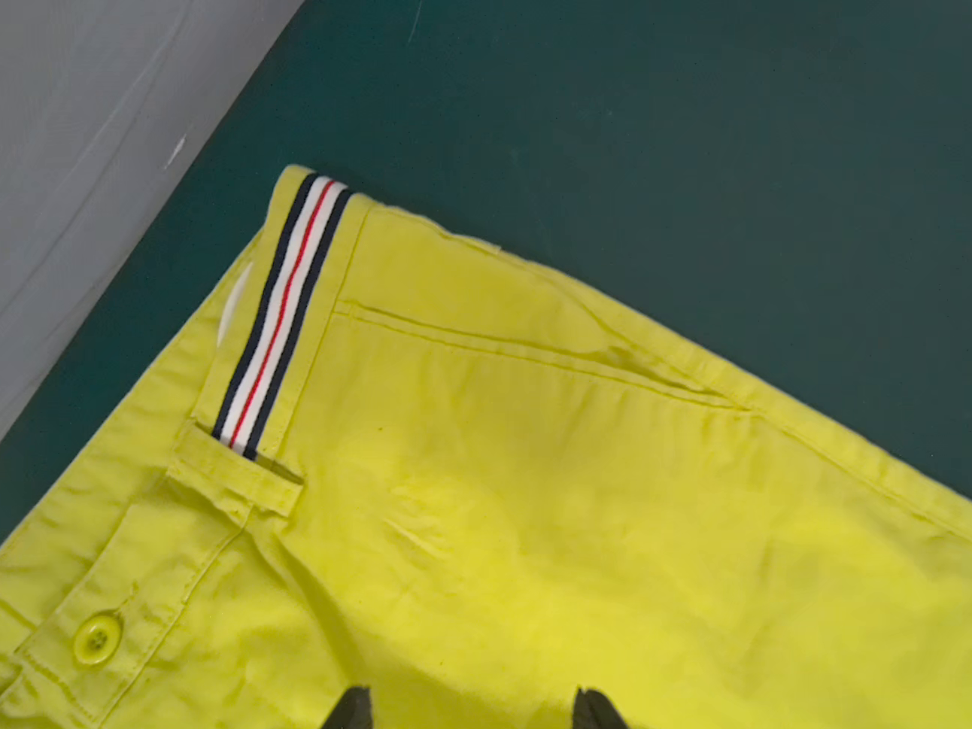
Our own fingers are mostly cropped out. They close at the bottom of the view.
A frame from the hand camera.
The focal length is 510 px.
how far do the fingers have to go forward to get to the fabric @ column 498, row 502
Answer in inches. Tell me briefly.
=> Approx. 4.1 inches.
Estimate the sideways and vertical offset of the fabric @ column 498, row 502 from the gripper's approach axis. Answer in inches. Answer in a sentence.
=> It's 0.4 inches to the right and 0.9 inches down.
